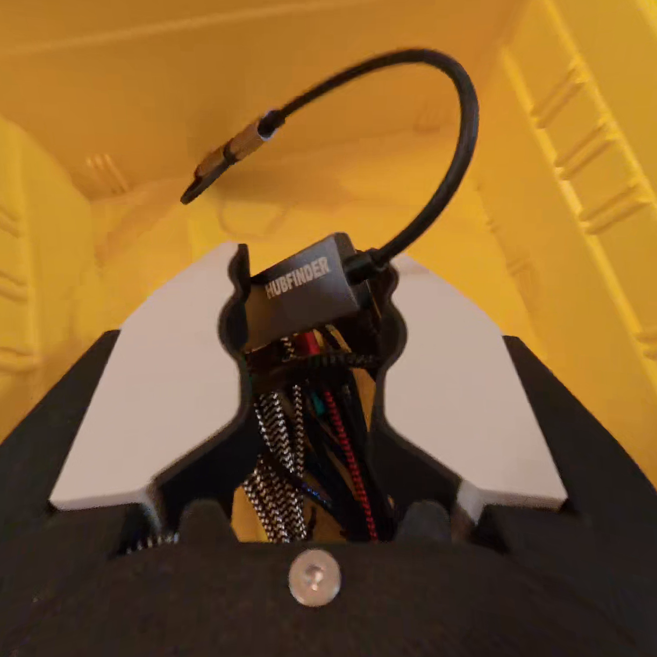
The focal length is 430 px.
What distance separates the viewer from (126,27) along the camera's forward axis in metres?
0.125

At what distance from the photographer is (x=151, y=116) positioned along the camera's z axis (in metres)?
0.160

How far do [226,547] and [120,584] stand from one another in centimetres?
1.2

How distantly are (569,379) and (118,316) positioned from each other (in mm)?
172

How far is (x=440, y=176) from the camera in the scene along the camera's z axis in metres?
0.212

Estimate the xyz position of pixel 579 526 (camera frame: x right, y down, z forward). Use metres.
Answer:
(0.034, 0.026, 0.063)

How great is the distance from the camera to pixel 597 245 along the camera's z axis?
0.155 meters

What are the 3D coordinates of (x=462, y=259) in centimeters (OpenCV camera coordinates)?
(6.3, -3.6, 20.5)

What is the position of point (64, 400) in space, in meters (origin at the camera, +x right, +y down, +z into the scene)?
(-0.047, 0.012, 0.078)

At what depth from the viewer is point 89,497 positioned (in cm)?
6.5

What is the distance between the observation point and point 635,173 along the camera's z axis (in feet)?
0.438

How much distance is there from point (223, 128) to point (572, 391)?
0.165 metres

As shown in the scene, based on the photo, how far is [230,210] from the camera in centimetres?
19.9

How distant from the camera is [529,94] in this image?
16.3cm

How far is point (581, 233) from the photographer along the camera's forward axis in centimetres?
15.8

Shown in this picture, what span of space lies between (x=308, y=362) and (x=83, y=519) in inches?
4.04
